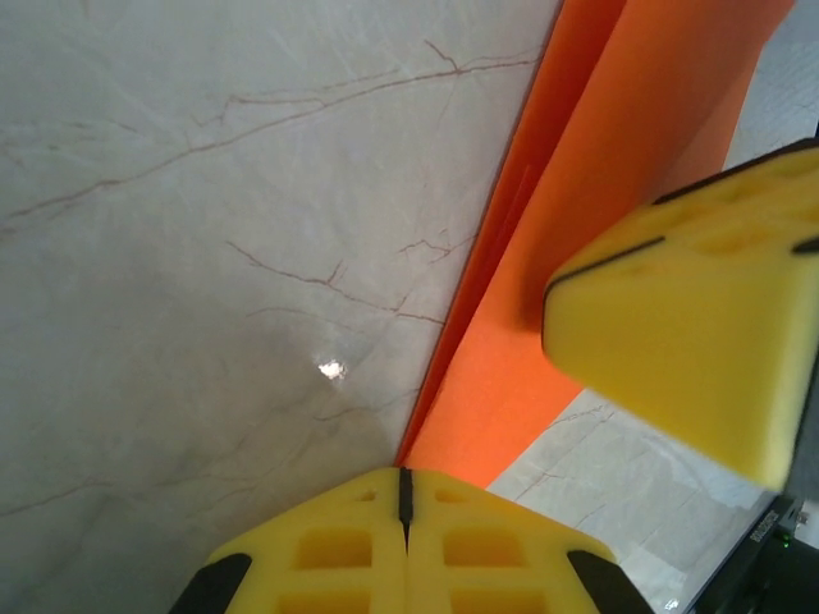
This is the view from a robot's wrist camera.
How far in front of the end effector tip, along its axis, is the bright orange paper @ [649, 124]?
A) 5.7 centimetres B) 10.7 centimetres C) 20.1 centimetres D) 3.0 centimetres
A) 5.7 centimetres
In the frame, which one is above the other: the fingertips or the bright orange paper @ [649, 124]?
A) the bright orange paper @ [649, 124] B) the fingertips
A) the bright orange paper @ [649, 124]
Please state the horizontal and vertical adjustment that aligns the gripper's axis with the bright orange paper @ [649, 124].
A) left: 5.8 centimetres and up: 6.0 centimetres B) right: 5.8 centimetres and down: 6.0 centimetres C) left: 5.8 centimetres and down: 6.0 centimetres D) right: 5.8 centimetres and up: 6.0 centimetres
D) right: 5.8 centimetres and up: 6.0 centimetres
